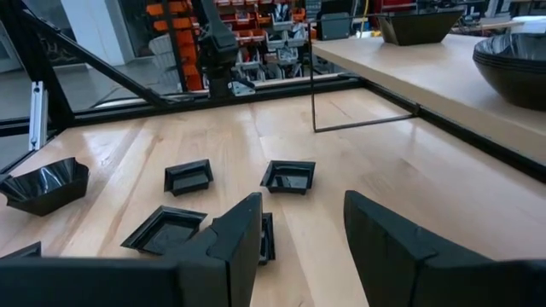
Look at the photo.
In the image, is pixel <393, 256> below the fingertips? yep
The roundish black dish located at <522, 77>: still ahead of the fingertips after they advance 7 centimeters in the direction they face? nope
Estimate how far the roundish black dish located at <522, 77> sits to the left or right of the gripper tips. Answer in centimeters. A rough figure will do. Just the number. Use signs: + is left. -12
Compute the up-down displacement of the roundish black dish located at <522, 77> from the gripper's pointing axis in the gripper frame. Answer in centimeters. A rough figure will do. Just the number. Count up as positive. 4
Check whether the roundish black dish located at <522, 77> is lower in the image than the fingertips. nope
